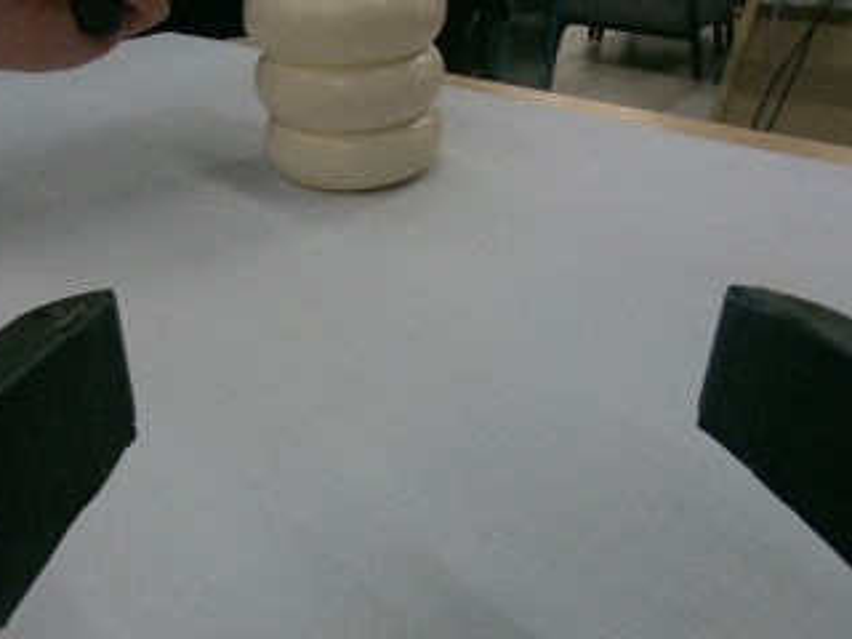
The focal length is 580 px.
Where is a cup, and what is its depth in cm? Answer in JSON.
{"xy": [352, 91], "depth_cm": 28.3}
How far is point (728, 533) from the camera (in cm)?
14.8
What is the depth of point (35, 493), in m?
0.067
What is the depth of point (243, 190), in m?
0.325
